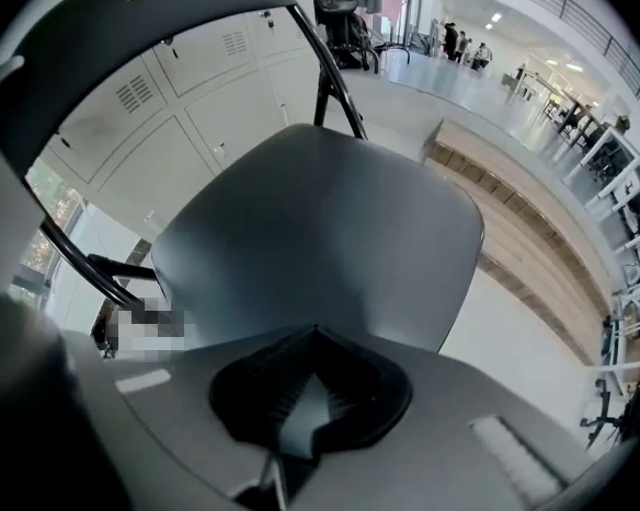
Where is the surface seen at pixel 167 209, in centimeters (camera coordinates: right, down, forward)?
(-45.4, -13.1, 37.2)

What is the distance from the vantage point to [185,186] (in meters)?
0.386

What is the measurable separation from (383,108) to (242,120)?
0.926 meters

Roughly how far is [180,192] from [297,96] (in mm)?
569

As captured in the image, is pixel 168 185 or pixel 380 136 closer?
pixel 168 185

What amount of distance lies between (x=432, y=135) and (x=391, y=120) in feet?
0.916

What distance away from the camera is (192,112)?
0.883 ft

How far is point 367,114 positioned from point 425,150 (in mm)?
475

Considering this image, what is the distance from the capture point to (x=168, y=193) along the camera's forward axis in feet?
1.149

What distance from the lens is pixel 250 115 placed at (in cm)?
40.9

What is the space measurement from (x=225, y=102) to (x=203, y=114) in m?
0.076

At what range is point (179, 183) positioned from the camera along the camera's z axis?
0.364 m

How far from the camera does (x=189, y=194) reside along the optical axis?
1.344ft

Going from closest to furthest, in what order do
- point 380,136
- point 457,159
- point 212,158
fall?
point 212,158 → point 457,159 → point 380,136

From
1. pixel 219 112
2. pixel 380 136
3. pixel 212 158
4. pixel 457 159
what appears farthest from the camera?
pixel 380 136

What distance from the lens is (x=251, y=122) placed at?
0.428 meters

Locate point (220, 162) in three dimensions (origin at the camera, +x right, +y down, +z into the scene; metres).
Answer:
(-0.323, -0.300, 0.440)

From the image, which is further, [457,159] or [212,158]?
[457,159]

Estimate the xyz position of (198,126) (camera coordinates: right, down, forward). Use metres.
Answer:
(-0.330, -0.348, 0.310)

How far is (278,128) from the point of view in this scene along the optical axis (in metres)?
0.535

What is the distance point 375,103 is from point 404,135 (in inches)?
11.27

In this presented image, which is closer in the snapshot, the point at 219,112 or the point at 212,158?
the point at 219,112

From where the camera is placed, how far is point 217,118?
0.336 m
